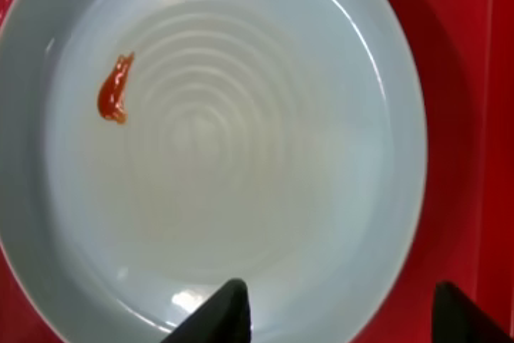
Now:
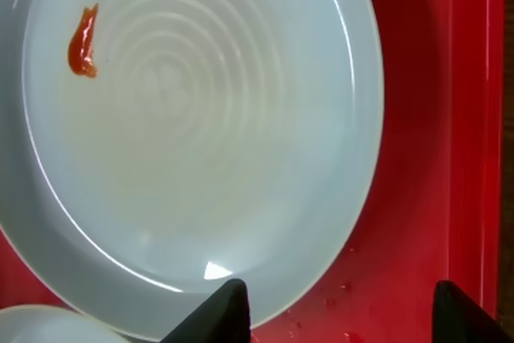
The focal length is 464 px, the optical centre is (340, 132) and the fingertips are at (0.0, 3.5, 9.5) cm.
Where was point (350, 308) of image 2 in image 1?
out of view
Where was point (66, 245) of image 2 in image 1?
[79, 291]
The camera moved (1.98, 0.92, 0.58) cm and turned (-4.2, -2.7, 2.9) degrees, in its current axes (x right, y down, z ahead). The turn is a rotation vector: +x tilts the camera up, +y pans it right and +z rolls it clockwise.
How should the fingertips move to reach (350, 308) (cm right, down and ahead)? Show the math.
Match in image 1: out of view, so can't triangulate
Depth by eye ~ 16.7 cm
Right of the camera = (x - centre x) * depth / focal length = (350 - 340) * 16.7 / 464 = 0.4 cm
Down from the camera = (y - centre y) * depth / focal length = (308 - 132) * 16.7 / 464 = 6.3 cm
From the fingertips = (right, down, depth) - fingertips = (0.4, 6.3, 16.7) - (0.0, 3.5, 9.5) = (0.4, 2.8, 7.2) cm
Would closing now pinch that exact spot? no
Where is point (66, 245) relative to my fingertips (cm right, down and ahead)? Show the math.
Match in image 1: (79, 291)
Lens distortion: small
Corrected for the turn = (79, 291) rotated by (4.2, 2.7, -2.9) degrees = (120, 262)
Shift in x = 120 - 66 = 54 px
Pixels from centre = 120 - 340 = -220 px
Depth = (focal length * move right - pixels from centre * move ahead) / shift = (464 * 1.98 - (-220) * 0.58) / 54 = (918.72 - (-127.6)) / 54 = 1046.32 / 54 = 19.4 cm
Right of the camera ~ -11.6 cm
Down from the camera ~ 4.8 cm
From the fingertips = (right, down, depth) - fingertips = (-11.6, 4.8, 19.4) - (0.0, 3.5, 9.5) = (-11.6, 1.3, 9.9) cm
Would closing now pinch that exact spot? no
